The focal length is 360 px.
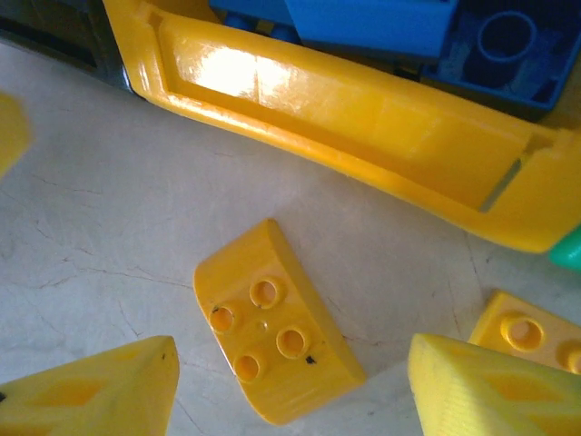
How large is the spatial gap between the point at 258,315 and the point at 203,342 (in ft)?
0.13

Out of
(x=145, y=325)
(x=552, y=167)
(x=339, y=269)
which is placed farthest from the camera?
(x=145, y=325)

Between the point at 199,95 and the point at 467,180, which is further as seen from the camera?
the point at 199,95

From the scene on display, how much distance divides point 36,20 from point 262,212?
10.1cm

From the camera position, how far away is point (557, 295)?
4.02 inches

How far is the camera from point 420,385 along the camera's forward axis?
0.09 m

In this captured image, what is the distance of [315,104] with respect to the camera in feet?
0.28

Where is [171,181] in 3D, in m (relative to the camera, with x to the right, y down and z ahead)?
(-0.047, -0.015, 0.144)

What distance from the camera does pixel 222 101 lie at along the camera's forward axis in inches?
3.78

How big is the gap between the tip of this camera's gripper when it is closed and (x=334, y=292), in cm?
3.4

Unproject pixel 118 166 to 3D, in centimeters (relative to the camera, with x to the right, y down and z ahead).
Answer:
(-7.2, -2.3, 15.3)

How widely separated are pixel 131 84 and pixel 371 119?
77 mm

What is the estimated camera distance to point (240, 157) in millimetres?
136

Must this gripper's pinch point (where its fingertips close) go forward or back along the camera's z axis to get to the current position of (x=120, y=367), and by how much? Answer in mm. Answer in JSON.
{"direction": "back", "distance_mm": 20}

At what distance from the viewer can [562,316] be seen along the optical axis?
10.2cm

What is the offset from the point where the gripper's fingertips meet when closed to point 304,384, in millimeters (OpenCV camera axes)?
(4, 13, 11)

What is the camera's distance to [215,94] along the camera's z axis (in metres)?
0.10

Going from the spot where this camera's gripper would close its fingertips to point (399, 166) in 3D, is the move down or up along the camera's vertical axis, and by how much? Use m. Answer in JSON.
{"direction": "up", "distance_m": 0.047}

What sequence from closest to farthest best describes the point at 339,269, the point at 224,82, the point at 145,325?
the point at 224,82 → the point at 339,269 → the point at 145,325

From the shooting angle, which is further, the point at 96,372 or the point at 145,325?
the point at 145,325

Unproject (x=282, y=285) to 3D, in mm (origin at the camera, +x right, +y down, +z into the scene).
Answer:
(-1, 20, 106)

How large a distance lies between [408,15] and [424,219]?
0.07 metres

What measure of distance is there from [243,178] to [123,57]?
0.179 ft

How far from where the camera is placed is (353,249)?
0.396 feet

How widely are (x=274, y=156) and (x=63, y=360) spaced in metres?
0.13

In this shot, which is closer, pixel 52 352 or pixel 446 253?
pixel 446 253

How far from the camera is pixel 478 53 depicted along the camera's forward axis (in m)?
0.08
